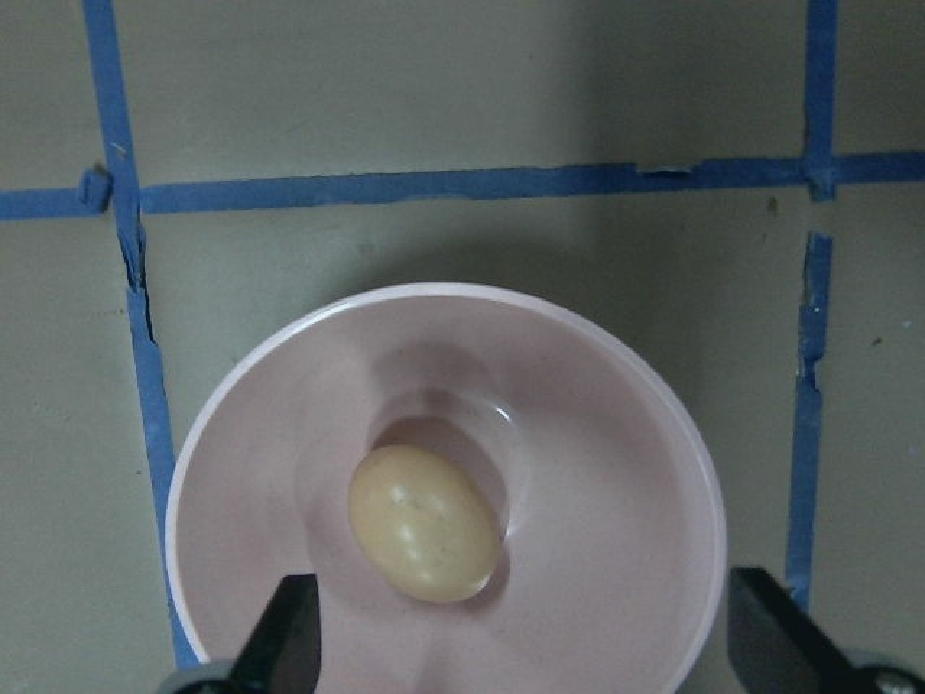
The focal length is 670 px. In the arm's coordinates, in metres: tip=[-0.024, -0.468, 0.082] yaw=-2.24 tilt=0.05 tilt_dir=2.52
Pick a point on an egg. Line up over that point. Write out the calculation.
Egg: pixel (422, 521)
Spot straight below the gripper: (501, 471)
Offset right in the image: about -0.027 m
Offset up in the image: about -0.005 m
Image right, in the arm's axes = (cos(yaw), sin(yaw)) = (cos(-2.24), sin(-2.24)) = (-0.620, -0.784)
Image up, in the arm's axes = (-sin(yaw), cos(yaw)) = (0.784, -0.620)
Move = offset right * image right + offset up * image up = -0.027 * (-0.620, -0.784) + (-0.005) * (0.784, -0.620) = (0.013, 0.024) m
New position = tip + move = (-0.024, -0.468) + (0.013, 0.024) = (-0.011, -0.444) m
Length of the move = sqrt(0.013^2 + 0.024^2) = 0.027 m
Lined up before the move (within 0.02 m)? 0.027 >= 0.02, so no
